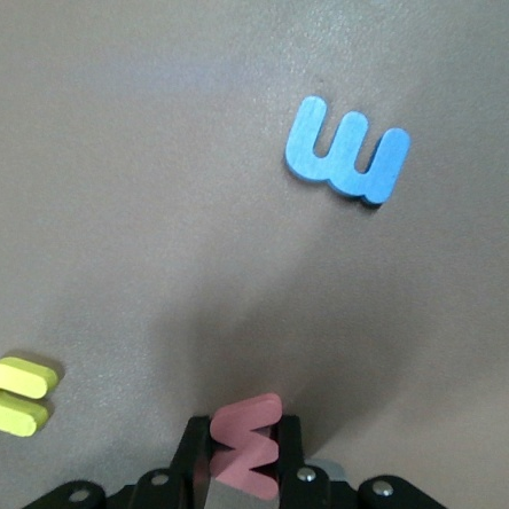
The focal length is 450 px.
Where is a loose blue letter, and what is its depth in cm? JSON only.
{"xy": [345, 150], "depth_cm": 13.9}
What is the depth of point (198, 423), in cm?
15.3
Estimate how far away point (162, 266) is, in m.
0.15
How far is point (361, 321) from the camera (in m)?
0.15
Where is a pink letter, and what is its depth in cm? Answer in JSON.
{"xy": [247, 446], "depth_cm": 15.0}
